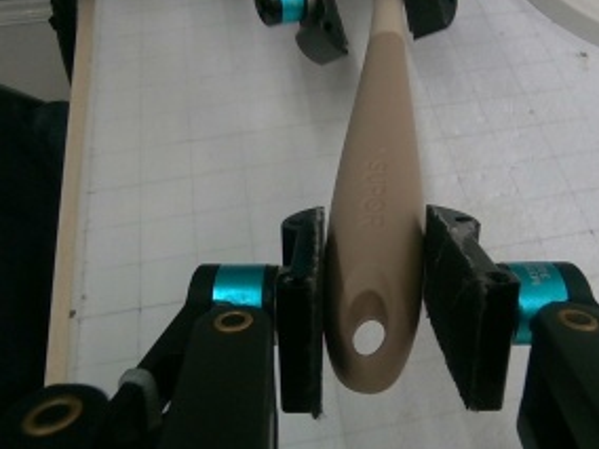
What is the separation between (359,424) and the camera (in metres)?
0.159

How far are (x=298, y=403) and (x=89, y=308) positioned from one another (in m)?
0.138

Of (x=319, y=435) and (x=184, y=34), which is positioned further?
(x=184, y=34)

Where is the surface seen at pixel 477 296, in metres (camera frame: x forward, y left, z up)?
(0.070, -0.028, -0.011)

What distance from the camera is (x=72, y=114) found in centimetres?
23.5

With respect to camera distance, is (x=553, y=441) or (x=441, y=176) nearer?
(x=553, y=441)

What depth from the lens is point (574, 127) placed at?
21.2cm

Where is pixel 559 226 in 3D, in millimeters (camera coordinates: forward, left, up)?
(189, -112, -1)

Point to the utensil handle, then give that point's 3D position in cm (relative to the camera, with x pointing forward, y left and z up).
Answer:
[368,220], at (9.0, -1.4, 0.1)

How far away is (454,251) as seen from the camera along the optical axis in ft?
0.260

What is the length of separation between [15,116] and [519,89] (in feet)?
1.036

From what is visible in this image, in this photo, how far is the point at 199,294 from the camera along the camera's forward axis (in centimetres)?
7.5

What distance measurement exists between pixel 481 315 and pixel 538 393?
0.046 feet

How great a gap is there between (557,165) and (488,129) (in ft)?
0.117

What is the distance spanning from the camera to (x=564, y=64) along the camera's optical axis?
23.1cm

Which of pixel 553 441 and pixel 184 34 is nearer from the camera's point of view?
pixel 553 441

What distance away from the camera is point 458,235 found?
8.2cm

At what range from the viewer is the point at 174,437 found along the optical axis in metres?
0.048
